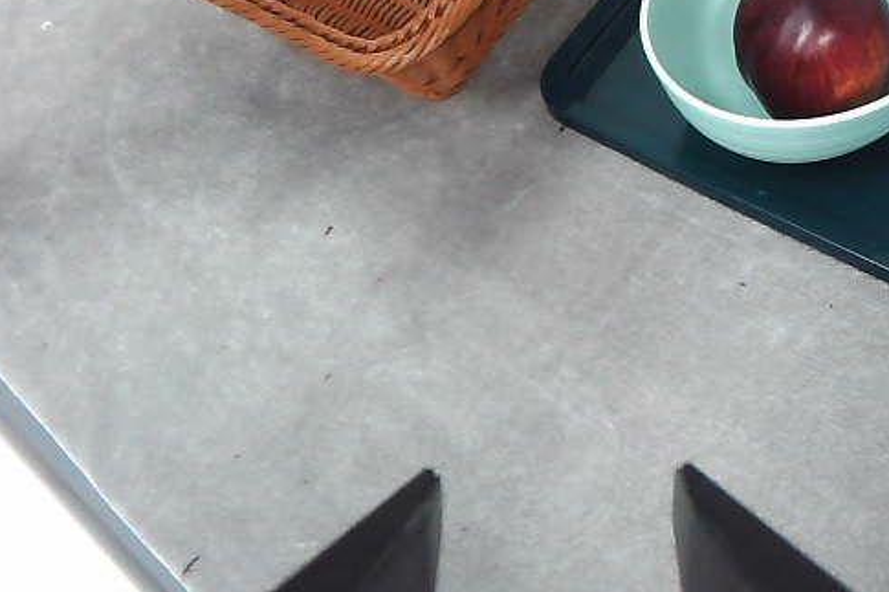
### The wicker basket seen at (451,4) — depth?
354 mm

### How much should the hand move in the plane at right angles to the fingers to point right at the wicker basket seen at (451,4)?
44 mm left and 60 mm up

